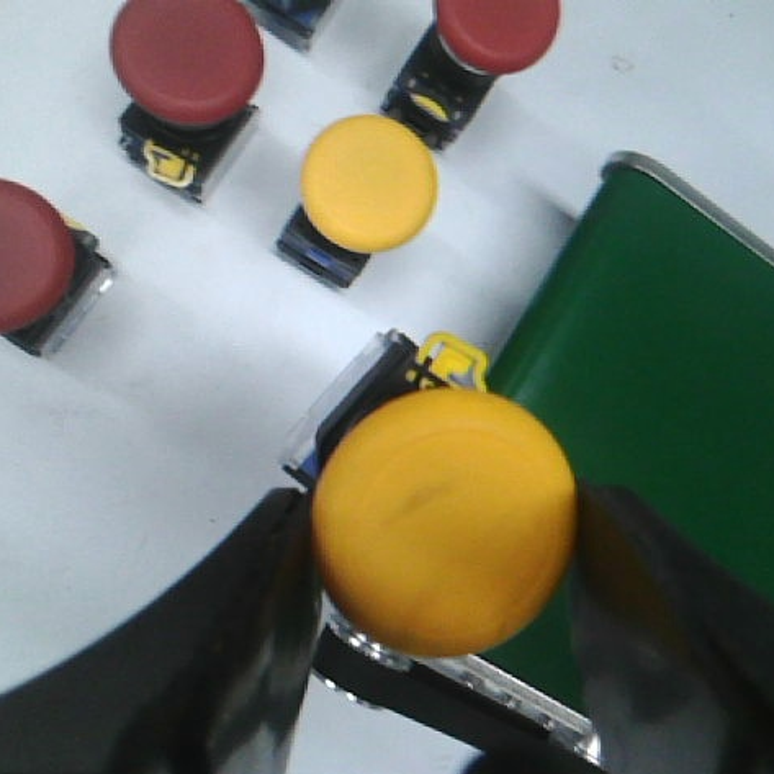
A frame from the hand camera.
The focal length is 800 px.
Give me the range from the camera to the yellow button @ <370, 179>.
roughly 8.6 inches

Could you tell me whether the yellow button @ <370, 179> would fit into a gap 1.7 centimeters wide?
nope

